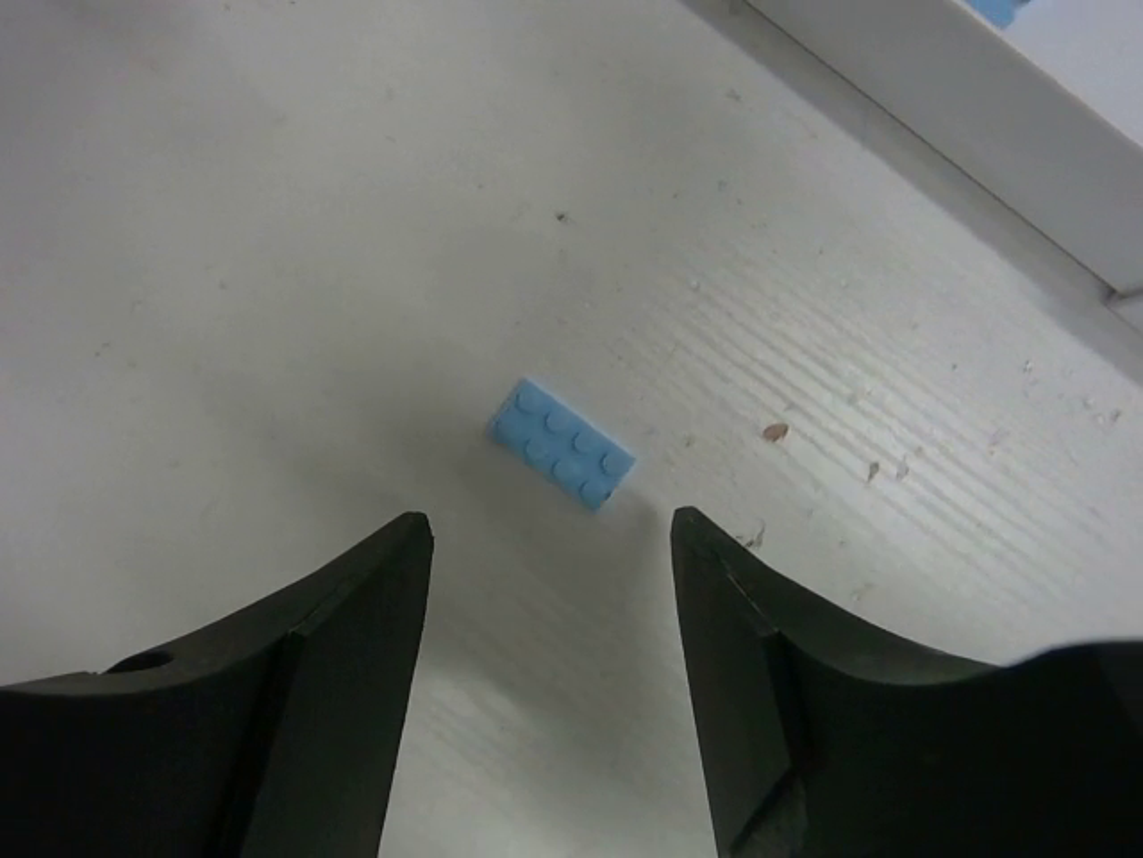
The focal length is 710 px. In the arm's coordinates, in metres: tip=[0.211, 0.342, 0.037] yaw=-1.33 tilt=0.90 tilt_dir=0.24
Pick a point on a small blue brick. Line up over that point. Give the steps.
Small blue brick: pixel (538, 428)
Going straight down, the gripper lands at: (553, 519)
Error right in the image ≈ -0.003 m
Error up in the image ≈ 0.021 m
Image right, in the arm's axes = (cos(yaw), sin(yaw)) = (cos(-1.33), sin(-1.33)) = (0.238, -0.971)
Image up, in the arm's axes = (-sin(yaw), cos(yaw)) = (0.971, 0.238)
Move = error right × image right + error up × image up = -0.003 × (0.238, -0.971) + 0.021 × (0.971, 0.238) = (0.020, 0.008) m
New position = tip + move = (0.211, 0.342) + (0.020, 0.008) = (0.231, 0.350) m
Length of the move = √(0.020² + 0.008²) = 0.022 m
Lined up before moving (within 0.02 m)? 0.022 ≥ 0.02, so no
